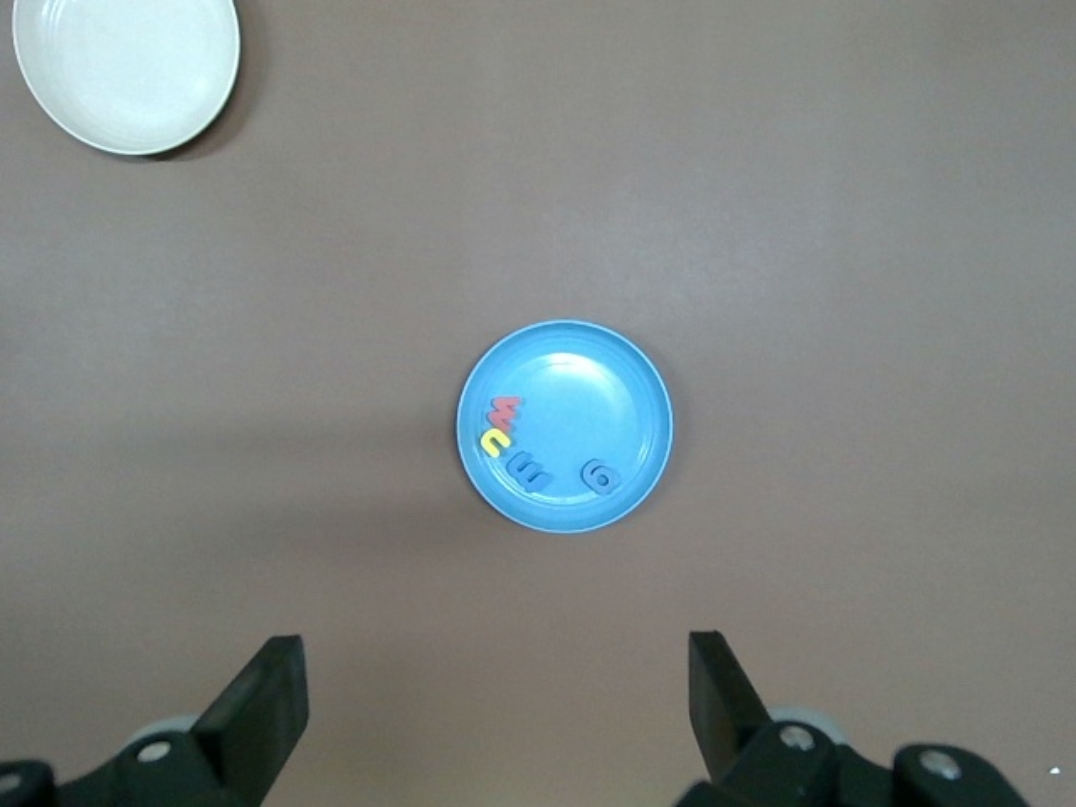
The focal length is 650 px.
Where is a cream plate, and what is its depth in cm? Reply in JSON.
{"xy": [131, 74], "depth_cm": 58.8}
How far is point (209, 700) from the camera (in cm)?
65.6
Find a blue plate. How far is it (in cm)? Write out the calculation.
Pixel: (565, 411)
Edges: (458, 427), (671, 427)
Apparent size = 671 - 458 = 213 px
Actual size: about 19.6 cm
Depth = focal length * actual size / apparent size = 650 * 19.6 / 213 = 59.8 cm
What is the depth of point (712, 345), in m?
0.608
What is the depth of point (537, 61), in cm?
58.4
